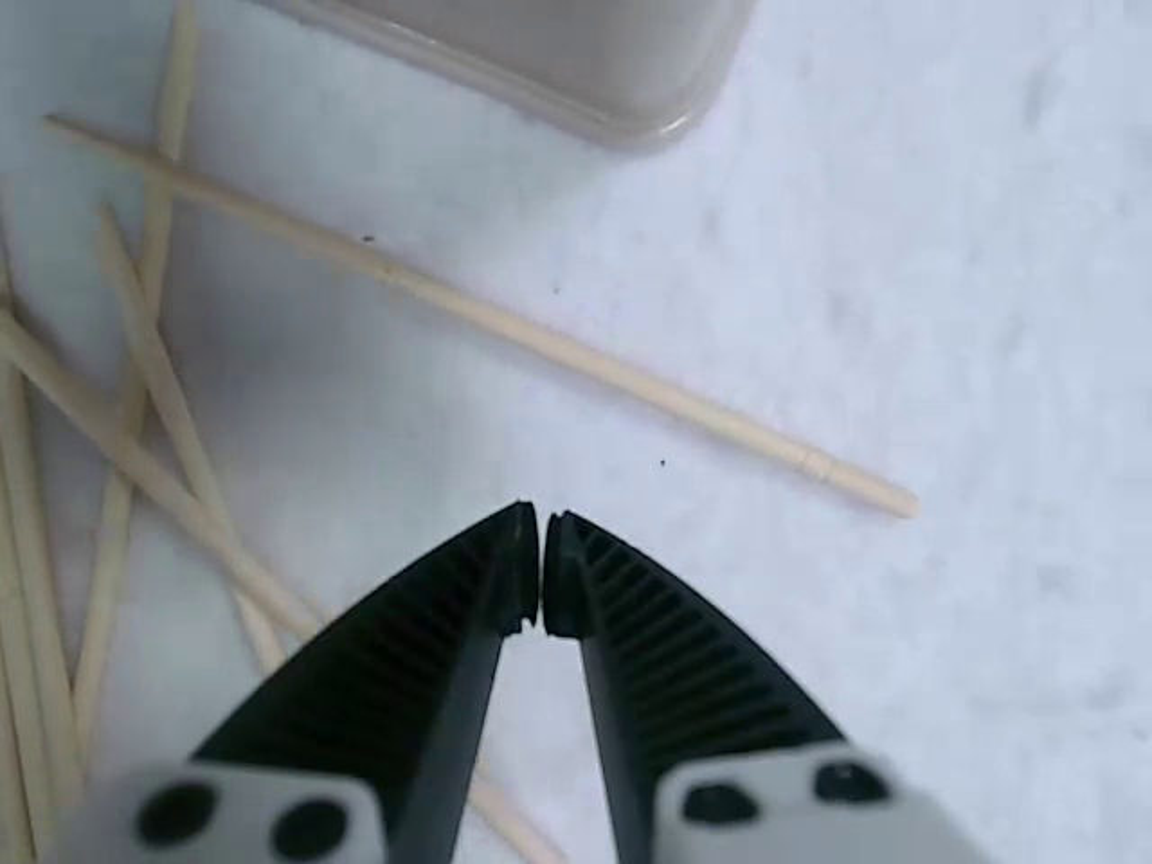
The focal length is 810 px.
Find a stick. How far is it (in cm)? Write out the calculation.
Pixel: (726, 423)
Edge pixels: (45, 119), (916, 508)
Size in the image = √((916 − 45)² + (508 − 119)²) = 954 px
Real size ≈ 20.1 cm
Depth = focal length × real size ÷ size in the image = 810 × 20.1 ÷ 954 = 17.1 cm
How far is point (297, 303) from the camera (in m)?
0.17
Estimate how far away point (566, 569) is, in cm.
12.0
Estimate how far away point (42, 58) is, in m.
0.17
